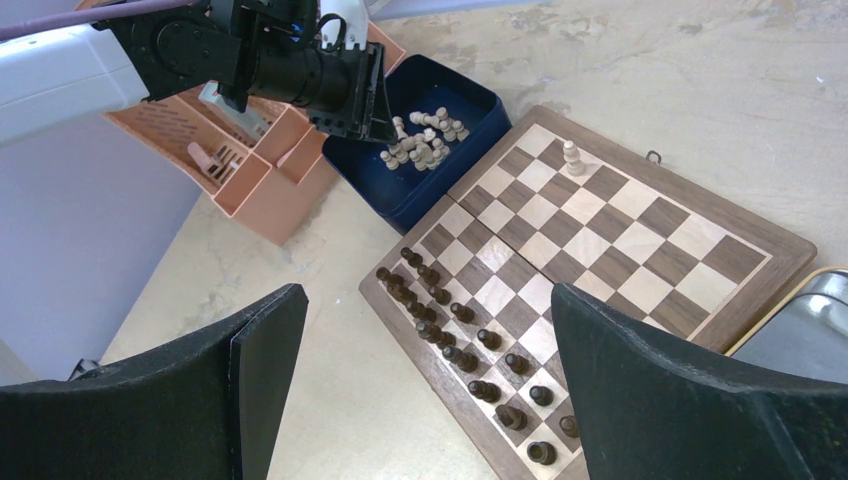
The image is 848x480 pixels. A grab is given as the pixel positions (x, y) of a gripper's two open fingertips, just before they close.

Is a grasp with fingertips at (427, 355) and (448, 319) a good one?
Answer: Yes

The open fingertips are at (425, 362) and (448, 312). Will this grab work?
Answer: Yes

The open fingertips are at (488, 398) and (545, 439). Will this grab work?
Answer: No

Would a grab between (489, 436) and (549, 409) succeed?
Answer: No

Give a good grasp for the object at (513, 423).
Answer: [[498, 428], [534, 406]]

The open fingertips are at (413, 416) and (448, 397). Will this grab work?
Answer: No

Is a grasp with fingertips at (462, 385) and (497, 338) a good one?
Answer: No

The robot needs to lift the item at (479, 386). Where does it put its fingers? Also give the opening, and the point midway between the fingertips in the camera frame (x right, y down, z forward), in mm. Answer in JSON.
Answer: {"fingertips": [[469, 404], [506, 382]], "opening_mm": 36, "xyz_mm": [46, 120, 357]}

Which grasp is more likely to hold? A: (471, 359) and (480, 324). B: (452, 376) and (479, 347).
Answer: B

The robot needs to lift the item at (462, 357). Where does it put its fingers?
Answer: [[453, 383], [470, 337]]

